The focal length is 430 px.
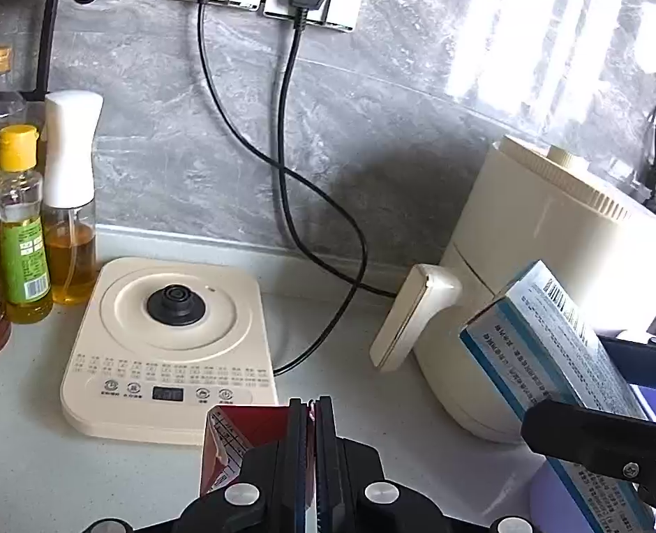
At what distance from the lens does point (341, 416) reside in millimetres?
365

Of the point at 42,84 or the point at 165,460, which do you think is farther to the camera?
the point at 42,84

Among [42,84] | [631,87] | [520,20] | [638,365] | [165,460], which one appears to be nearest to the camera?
[638,365]

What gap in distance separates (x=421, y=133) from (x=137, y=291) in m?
0.339

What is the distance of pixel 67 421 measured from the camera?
0.894ft

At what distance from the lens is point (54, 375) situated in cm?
30.4

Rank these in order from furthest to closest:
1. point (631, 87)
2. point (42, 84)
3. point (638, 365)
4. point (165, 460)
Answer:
point (631, 87) → point (42, 84) → point (165, 460) → point (638, 365)

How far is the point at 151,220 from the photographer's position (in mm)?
442

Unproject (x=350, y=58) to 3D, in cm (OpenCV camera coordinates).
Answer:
(2.4, -20.7, 39.4)

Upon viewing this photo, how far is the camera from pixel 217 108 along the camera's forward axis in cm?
39.6

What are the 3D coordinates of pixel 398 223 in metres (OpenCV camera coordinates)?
(0.083, -0.051, 0.503)

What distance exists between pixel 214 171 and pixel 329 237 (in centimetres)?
15.1

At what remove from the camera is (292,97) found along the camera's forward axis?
0.405 metres

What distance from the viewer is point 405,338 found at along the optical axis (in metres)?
0.378

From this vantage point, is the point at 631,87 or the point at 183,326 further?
the point at 631,87

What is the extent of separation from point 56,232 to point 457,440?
42.8cm

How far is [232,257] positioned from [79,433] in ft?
0.842

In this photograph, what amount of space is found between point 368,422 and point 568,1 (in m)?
0.523

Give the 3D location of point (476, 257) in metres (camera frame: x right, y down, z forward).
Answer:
(0.134, -0.009, 0.374)

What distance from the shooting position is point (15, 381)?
282mm

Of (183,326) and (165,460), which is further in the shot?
(183,326)

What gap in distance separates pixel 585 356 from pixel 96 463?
11.98 inches

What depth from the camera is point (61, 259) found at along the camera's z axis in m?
0.359
